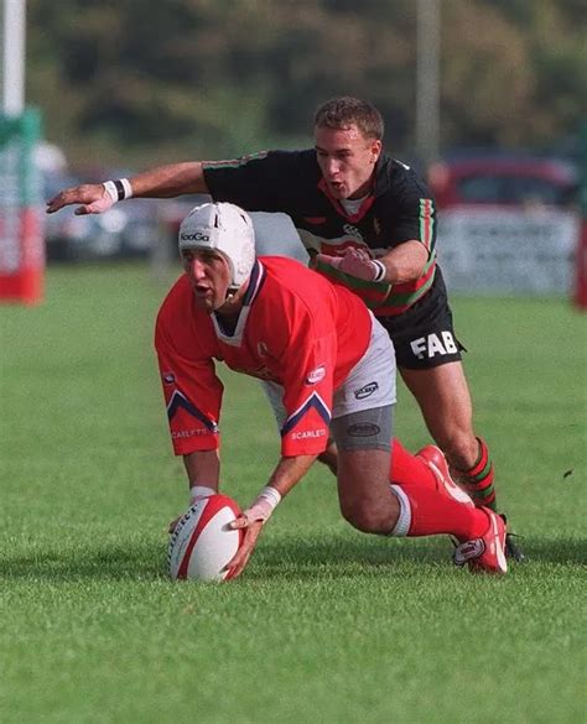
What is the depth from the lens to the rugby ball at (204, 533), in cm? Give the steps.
Opposite edges: (208, 495), (208, 583)
True size parallel to the image plane ~ 33.7 cm
Apparent size = 583 - 495 = 88 px
Focal length ~ 4090 px
Distance from the camera = focal length * true size / apparent size = 4090 * 33.7 / 88 = 1566.3 cm
